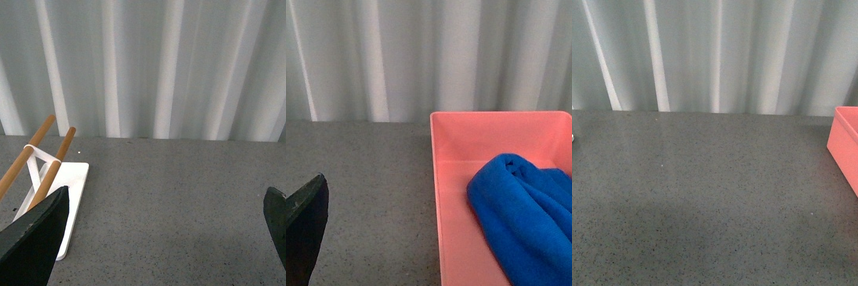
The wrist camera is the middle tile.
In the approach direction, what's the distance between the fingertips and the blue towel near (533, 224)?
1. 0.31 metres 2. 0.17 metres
2
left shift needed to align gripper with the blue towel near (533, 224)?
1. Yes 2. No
2
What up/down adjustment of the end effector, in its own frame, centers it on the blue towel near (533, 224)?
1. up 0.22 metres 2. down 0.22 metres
2
